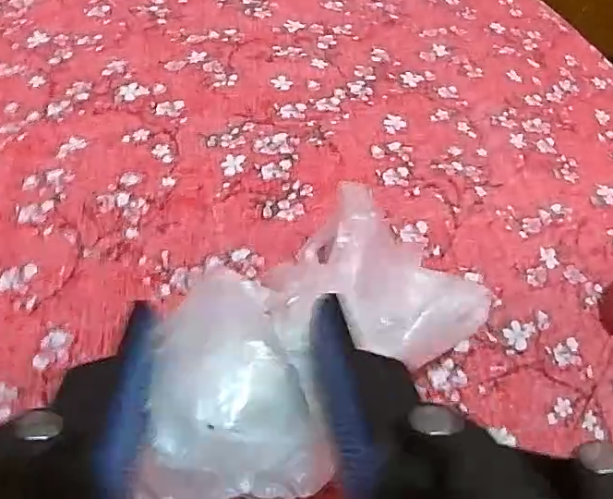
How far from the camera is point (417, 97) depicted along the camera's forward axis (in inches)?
10.08

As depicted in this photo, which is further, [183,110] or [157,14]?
[157,14]

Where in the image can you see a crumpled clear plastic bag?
(232, 404)

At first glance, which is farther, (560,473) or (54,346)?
(54,346)

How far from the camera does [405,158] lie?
8.91 inches

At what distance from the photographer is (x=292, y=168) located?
0.695 ft

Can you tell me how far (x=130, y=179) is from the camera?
0.195 meters

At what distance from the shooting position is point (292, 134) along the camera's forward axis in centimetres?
22.5

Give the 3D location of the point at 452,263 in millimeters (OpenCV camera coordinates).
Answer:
(51, 6, 193)

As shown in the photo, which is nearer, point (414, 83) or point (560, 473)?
point (560, 473)

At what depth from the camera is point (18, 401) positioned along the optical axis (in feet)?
0.444

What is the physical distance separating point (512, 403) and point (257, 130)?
0.139m

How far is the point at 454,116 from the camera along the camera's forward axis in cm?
25.1

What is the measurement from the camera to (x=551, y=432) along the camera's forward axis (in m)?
0.156

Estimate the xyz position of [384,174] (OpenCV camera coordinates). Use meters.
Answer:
(0.030, -0.029, 0.218)

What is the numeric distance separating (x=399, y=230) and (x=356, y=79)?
9.5cm

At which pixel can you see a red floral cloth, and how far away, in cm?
[149,80], 23.2 cm

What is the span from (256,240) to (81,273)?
57 mm

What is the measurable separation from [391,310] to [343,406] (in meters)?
0.057
